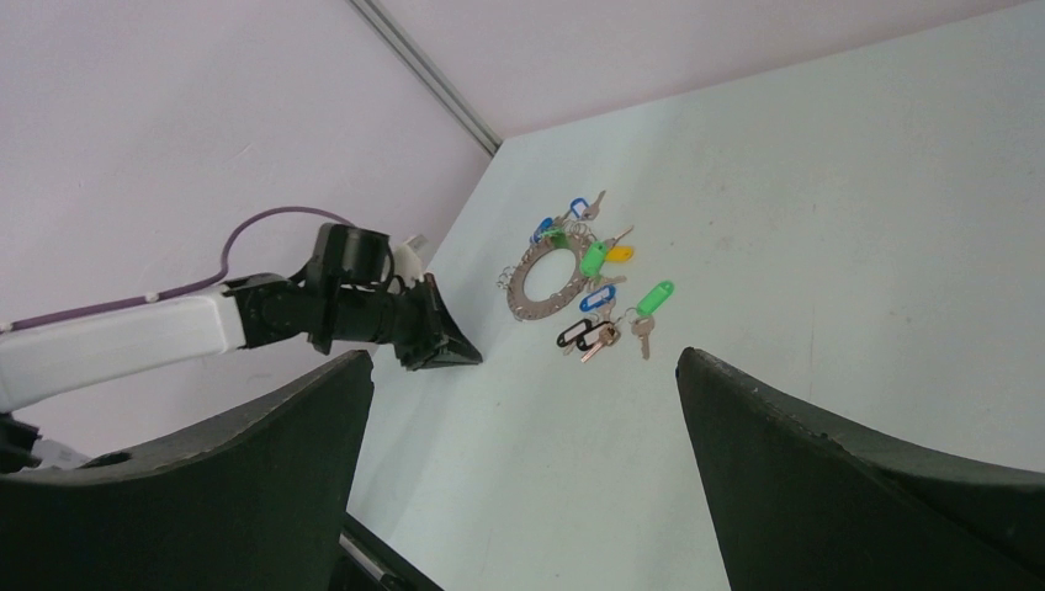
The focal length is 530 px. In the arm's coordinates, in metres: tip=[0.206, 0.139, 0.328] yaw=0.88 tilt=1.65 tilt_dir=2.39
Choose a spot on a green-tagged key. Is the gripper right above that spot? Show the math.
Green-tagged key: at (662, 292)
Spot straight below the gripper: below the image
Error right in the image ≈ -0.055 m
Error up in the image ≈ 0.310 m
Image right, in the arm's axes = (cos(yaw), sin(yaw)) = (cos(0.88), sin(0.88)) = (0.637, 0.771)
Image up, in the arm's axes = (-sin(yaw), cos(yaw)) = (-0.771, 0.637)
Move = error right × image right + error up × image up = -0.055 × (0.637, 0.771) + 0.310 × (-0.771, 0.637) = (-0.274, 0.155) m
Target = tip + move = (0.206, 0.139) + (-0.274, 0.155) = (-0.068, 0.294) m
Distance to move = √((-0.274)² + 0.155²) = 0.315 m
Lined up (within 0.02 m)? 0.315 ≥ 0.02, so no
